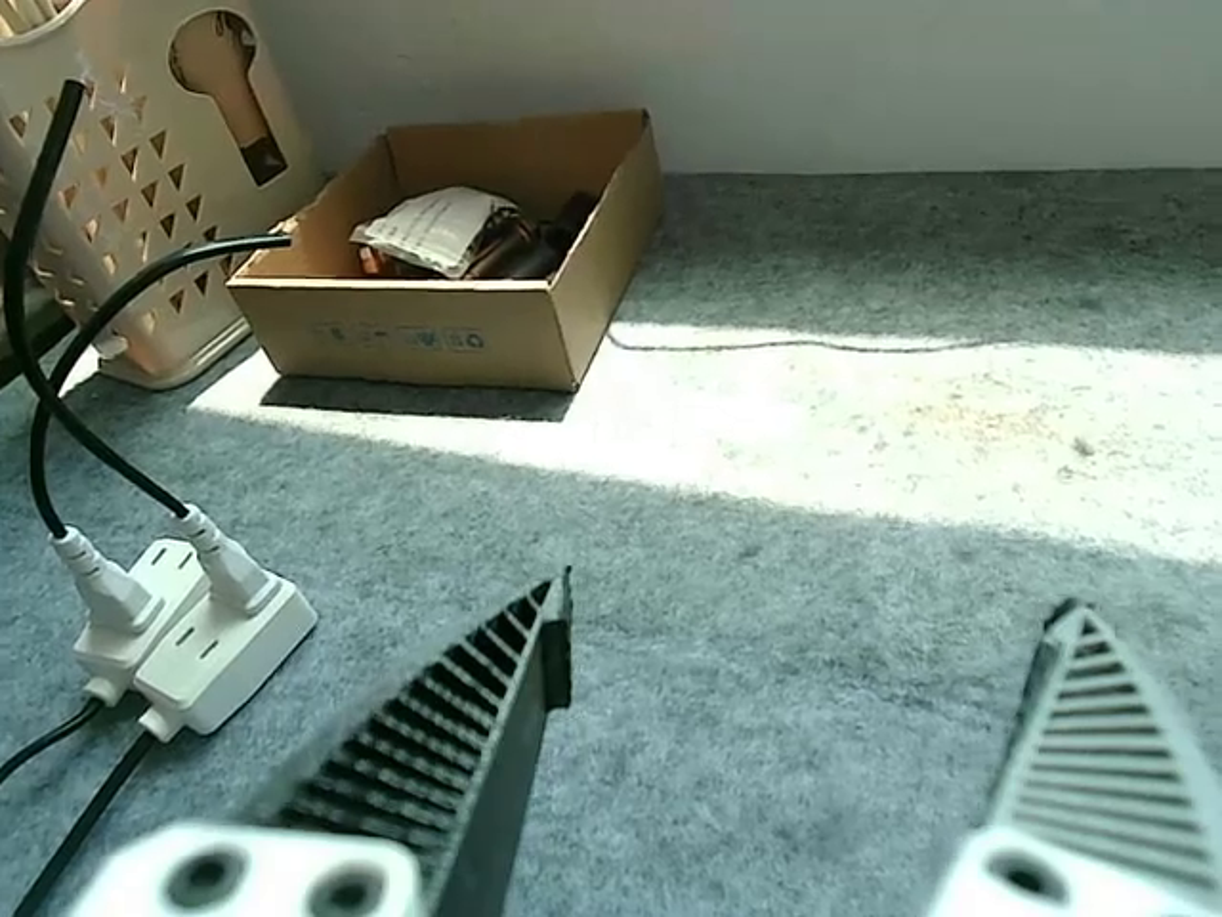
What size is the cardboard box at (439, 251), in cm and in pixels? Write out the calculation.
Actual size ≈ 16.4 cm
Edge pixels: (270, 251), (640, 251)
Size in pixels = 640 - 270 = 370 px
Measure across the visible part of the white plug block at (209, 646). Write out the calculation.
Actual size ≈ 3.2 cm
Edge pixels: (182, 621), (256, 690)
Size in pixels = √((256 - 182)² + (690 - 621)²) = 101 px
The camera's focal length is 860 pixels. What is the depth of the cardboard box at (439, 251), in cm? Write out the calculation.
Depth = focal length × actual size / size in pixels = 860 × 16.4 / 370 = 38.1 cm
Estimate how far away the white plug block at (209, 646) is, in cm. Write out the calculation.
Depth = focal length × actual size / size in pixels = 860 × 3.2 / 101 = 27.2 cm
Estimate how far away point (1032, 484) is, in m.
0.269
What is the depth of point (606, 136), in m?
0.420
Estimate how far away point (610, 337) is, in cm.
36.9
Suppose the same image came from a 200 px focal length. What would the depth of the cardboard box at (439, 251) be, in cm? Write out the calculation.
Depth = focal length × actual size / size in pixels = 200 × 16.4 / 370 = 8.9 cm
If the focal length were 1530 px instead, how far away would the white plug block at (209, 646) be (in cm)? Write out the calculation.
Depth = focal length × actual size / size in pixels = 1530 × 3.2 / 101 = 48.5 cm
